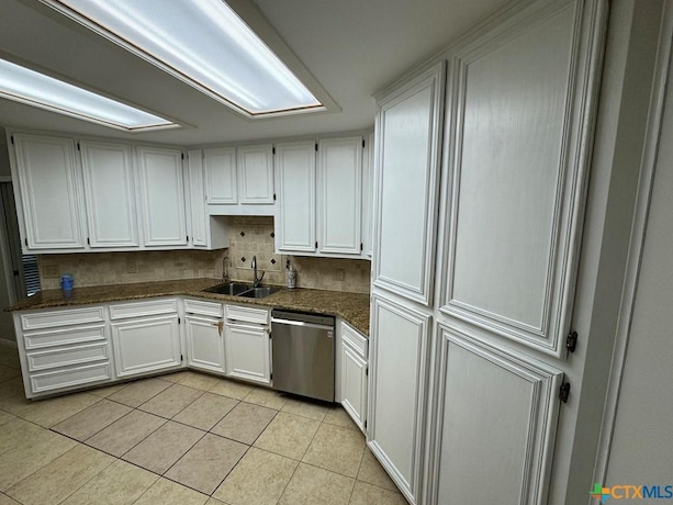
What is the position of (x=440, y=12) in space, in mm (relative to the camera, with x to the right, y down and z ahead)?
(376, -864, 1004)

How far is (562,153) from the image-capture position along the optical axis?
0.81 meters

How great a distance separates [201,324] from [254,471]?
1.51 meters

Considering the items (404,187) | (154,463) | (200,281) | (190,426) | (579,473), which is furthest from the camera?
(200,281)

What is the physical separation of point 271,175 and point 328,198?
0.66m

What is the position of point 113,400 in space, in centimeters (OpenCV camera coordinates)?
(-204, 135, 256)

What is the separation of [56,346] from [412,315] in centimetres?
314

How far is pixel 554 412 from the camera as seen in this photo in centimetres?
86

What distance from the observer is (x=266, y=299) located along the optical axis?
262 centimetres

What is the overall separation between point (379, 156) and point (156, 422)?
2.68 m

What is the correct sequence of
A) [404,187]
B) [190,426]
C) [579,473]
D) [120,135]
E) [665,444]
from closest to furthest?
1. [665,444]
2. [579,473]
3. [404,187]
4. [190,426]
5. [120,135]

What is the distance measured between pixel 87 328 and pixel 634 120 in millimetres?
3751

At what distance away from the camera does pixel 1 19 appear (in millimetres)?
1073

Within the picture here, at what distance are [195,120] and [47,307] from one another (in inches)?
83.0

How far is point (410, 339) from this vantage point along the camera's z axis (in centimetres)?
147

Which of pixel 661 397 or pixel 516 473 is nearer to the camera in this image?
pixel 661 397

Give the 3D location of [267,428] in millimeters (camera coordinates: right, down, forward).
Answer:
(-550, 1406, 2219)

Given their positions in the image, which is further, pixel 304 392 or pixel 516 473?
pixel 304 392

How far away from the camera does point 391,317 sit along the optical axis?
162 centimetres

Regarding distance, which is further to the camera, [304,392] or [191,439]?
[304,392]

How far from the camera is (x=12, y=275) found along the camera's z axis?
3.25 metres

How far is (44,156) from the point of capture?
2546 millimetres

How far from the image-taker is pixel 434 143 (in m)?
1.26
